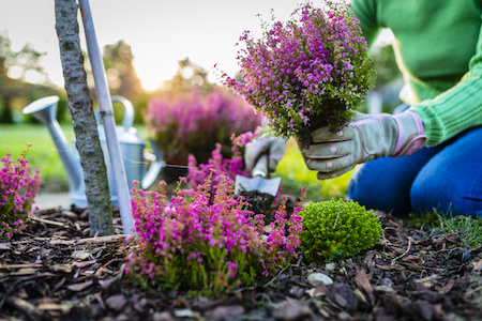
Input: How far is the garden trowel from where the picture was taken (millimeters)?
Output: 967
Input: Kindly provide the distance between the green moss clump at pixel x=337, y=230 and the garden trowel at pixel x=258, y=180. Use millimeters.
Output: 267
Input: How far does the camera sit from the gardening glove at pixel x=363, y=142 (millimeters)?
Output: 776
Input: Checking: how far is the green moss clump from my camera right now (millimeters)?
Output: 731
Input: Estimate the distance that separates the gardening glove at pixel x=363, y=142 and the heather flower at pixel x=207, y=240. Use millimeters.
Output: 308
Input: which of the heather flower at pixel x=207, y=240 and the metal watering can does the camera see from farther away
Output: metal watering can
